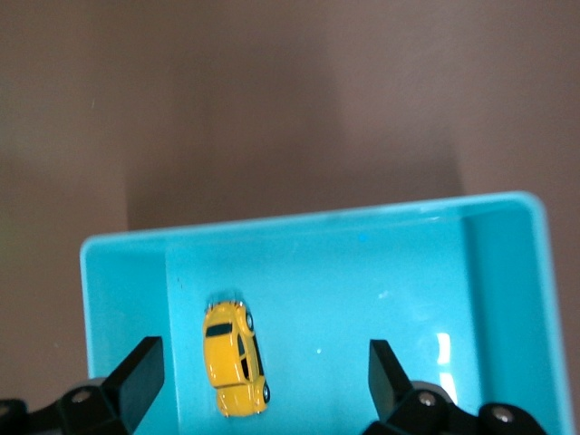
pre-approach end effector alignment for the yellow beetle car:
40 mm left, then 91 mm down
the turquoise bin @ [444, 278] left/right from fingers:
147 mm right
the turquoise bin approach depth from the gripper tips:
144 mm
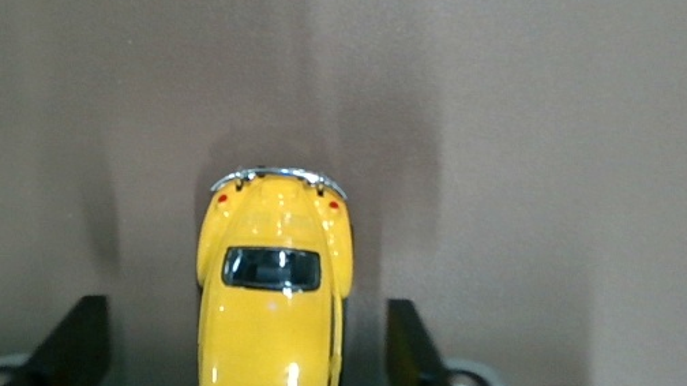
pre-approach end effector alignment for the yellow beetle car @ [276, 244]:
8 mm right, then 32 mm up
